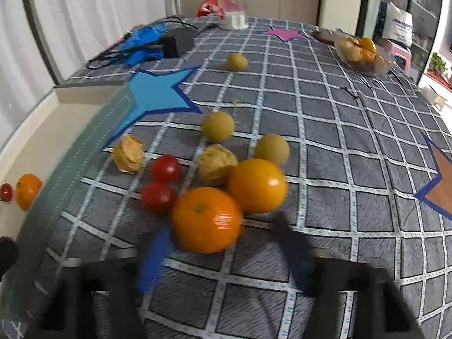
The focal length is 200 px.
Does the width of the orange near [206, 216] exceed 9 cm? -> no
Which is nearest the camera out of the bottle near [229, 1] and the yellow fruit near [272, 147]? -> the yellow fruit
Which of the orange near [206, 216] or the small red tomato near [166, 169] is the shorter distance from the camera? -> the orange
